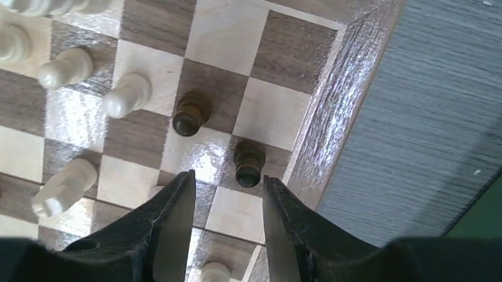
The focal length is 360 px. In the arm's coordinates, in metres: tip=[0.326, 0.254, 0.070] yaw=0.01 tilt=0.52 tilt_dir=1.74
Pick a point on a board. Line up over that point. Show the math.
Board: at (283, 60)
Where the gripper would land: (232, 162)
Offset right in the picture: about 0.022 m
Offset up in the picture: about 0.049 m
Picture right, in the arm's axes = (cos(yaw), sin(yaw)) = (cos(0.01), sin(0.01)) = (1.000, 0.010)
Picture up, in the arm's axes = (-sin(yaw), cos(yaw)) = (-0.010, 1.000)
Move = offset right * picture right + offset up * picture up = 0.022 * (1.000, 0.010) + 0.049 * (-0.010, 1.000) = (0.022, 0.049) m
New position = tip + move = (0.326, 0.254) + (0.022, 0.049) = (0.348, 0.303) m
Distance to move = sqrt(0.022^2 + 0.049^2) = 0.054 m
Lined up to begin with (within 0.02 m)? 0.054 >= 0.02, so no
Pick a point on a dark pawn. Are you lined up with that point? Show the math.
Dark pawn: at (249, 153)
Where the gripper would land: (232, 162)
Offset right in the picture: about 0.008 m
Offset up in the picture: about 0.007 m
Picture right, in the arm's axes = (cos(yaw), sin(yaw)) = (cos(0.01), sin(0.01)) = (1.000, 0.010)
Picture up, in the arm's axes = (-sin(yaw), cos(yaw)) = (-0.010, 1.000)
Move = offset right * picture right + offset up * picture up = 0.008 * (1.000, 0.010) + 0.007 * (-0.010, 1.000) = (0.008, 0.007) m
New position = tip + move = (0.326, 0.254) + (0.008, 0.007) = (0.334, 0.261) m
Distance to move = sqrt(0.008^2 + 0.007^2) = 0.011 m
Lined up (within 0.02 m)? 0.011 < 0.02, so yes
